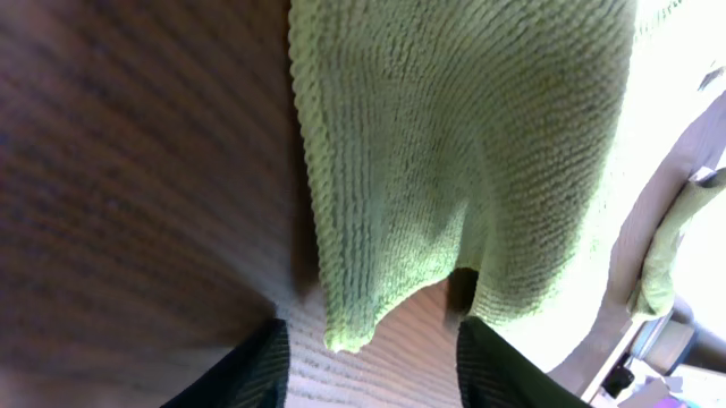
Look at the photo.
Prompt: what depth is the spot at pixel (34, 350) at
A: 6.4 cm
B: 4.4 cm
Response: A

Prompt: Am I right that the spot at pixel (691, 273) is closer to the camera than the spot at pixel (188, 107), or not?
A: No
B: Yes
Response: A

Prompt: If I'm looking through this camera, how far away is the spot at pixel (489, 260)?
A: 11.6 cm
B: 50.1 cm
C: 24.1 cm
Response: A

